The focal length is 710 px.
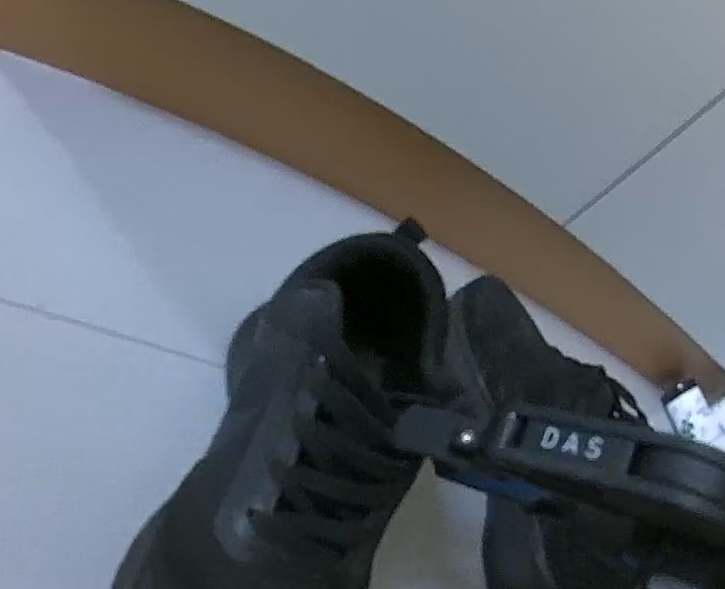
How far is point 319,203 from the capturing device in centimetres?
55.7

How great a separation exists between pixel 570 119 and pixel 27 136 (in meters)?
0.407

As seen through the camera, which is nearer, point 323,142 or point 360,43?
point 360,43

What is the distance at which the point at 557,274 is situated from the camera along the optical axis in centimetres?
69.7

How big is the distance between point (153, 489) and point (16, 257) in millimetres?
142

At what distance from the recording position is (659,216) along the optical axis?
2.114ft

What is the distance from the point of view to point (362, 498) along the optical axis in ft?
0.892

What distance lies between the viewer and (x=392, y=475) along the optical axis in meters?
0.284

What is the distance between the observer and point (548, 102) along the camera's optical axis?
53.6cm

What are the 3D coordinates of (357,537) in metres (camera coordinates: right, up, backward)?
(0.000, -0.097, -0.271)

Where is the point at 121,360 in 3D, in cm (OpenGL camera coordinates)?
(-12.0, -3.2, -33.5)

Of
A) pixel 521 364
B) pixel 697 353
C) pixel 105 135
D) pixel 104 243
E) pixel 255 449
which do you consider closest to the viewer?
pixel 255 449

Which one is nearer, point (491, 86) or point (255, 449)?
point (255, 449)

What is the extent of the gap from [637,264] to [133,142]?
504 mm

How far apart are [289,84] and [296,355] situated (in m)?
0.285

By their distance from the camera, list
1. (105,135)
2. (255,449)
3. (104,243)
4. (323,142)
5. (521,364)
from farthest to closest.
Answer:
(323,142) → (521,364) → (105,135) → (104,243) → (255,449)

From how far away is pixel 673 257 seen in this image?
0.689 m

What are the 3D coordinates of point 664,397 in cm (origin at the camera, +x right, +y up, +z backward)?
(41.2, -11.5, -87.7)

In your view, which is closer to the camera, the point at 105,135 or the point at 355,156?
the point at 105,135

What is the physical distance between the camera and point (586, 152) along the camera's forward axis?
0.578 meters

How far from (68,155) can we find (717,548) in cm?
39.6

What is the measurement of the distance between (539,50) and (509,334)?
0.217 metres

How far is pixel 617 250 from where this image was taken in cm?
67.6
